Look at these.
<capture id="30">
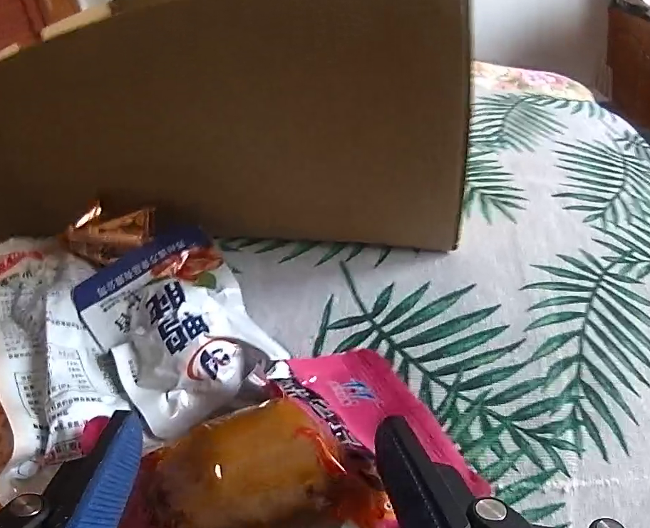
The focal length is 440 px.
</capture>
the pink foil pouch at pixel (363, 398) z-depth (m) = 0.131
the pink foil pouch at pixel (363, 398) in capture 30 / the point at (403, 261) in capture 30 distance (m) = 0.082
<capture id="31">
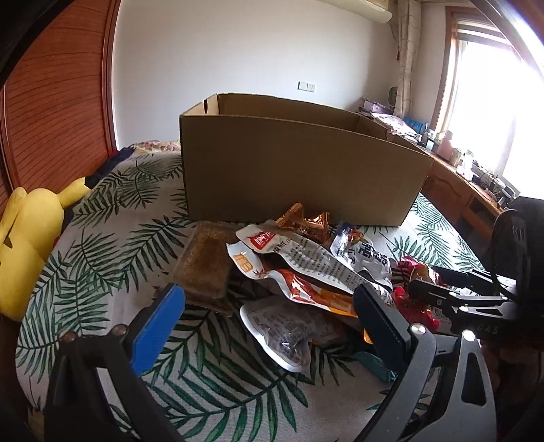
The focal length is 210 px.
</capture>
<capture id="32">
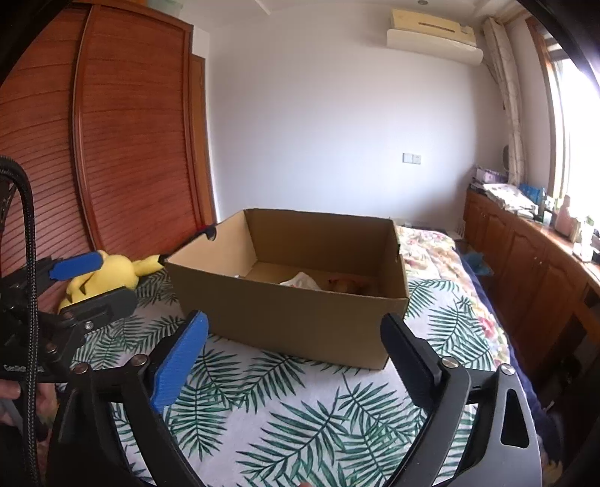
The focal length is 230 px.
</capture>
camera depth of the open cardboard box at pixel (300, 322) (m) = 0.245
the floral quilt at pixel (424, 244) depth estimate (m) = 1.108
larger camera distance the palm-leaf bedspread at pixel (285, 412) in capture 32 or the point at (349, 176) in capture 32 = point at (349, 176) in capture 32
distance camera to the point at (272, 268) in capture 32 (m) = 0.488
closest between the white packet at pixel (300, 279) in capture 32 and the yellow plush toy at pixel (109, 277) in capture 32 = white packet
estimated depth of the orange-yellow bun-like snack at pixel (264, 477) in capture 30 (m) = 0.096
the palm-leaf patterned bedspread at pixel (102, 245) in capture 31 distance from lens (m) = 0.180
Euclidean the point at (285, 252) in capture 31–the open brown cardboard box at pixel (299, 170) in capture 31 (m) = 0.082
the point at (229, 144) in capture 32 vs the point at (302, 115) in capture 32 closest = point at (302, 115) in capture 32
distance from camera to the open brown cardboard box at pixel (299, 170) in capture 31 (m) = 0.201
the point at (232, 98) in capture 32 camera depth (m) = 1.836
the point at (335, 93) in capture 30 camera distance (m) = 0.154
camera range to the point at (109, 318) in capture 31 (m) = 0.124
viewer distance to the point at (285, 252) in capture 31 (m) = 0.183
